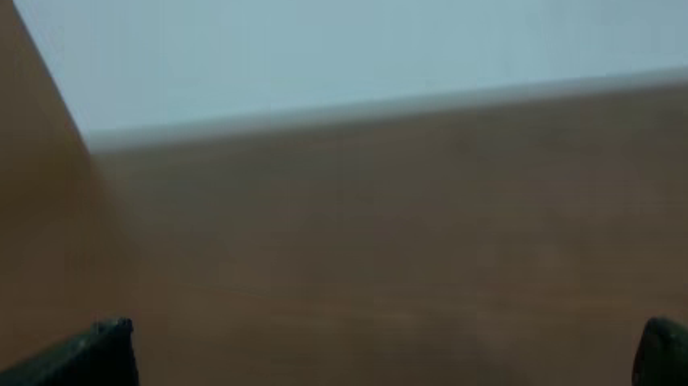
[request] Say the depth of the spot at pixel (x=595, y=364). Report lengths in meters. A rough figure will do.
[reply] It's about 0.28 m away.
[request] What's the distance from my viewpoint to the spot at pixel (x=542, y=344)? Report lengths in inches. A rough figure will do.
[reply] The depth is 12 in.
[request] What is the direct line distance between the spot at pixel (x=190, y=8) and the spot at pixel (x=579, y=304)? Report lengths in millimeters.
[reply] My estimate is 508 mm.
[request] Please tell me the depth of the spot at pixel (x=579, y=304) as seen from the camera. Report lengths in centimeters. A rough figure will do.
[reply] It's roughly 32 cm from the lens.
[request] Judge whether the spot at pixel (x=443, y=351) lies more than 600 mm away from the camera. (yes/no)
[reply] no
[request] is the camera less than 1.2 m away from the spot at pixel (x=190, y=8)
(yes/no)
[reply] yes
